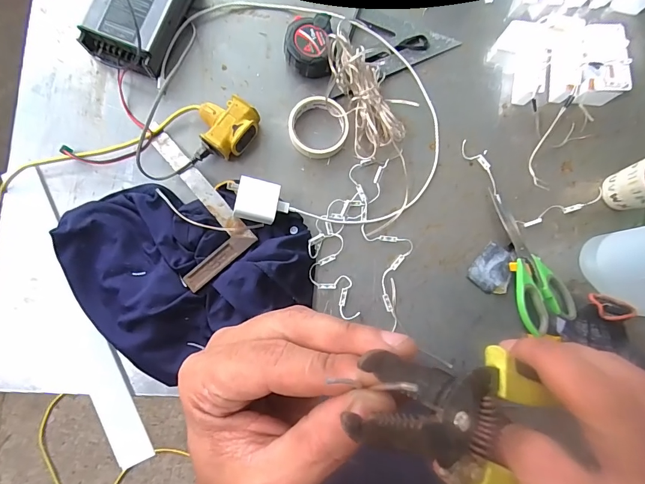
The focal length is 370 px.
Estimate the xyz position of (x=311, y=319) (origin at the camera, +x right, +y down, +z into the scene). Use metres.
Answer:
(-0.004, 0.032, 0.154)

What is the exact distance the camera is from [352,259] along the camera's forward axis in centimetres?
56.0

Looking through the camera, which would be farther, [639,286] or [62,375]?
[62,375]

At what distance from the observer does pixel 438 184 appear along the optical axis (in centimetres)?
58.4

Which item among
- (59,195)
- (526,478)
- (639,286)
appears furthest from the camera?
(59,195)

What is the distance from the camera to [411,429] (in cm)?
12.9

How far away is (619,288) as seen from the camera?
1.737 feet

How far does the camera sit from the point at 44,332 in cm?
54.7

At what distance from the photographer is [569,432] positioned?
0.511ft

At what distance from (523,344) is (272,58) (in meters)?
0.573

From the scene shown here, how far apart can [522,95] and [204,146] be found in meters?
0.504

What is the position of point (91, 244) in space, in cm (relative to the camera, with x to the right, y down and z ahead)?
(-31.9, 0.3, 51.5)

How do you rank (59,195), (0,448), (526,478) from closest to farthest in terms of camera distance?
(526,478), (59,195), (0,448)

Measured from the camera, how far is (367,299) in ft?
1.807

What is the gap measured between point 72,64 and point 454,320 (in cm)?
70.3

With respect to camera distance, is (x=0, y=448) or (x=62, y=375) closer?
(x=62, y=375)

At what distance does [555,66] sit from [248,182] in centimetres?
53.8

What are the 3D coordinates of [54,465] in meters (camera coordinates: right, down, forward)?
(-0.885, 0.740, 1.233)

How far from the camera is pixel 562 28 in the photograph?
611 millimetres

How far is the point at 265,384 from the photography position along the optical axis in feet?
0.456

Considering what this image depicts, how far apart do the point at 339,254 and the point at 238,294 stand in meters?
0.158

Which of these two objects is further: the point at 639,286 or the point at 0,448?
the point at 0,448

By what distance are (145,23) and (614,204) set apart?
0.761 meters
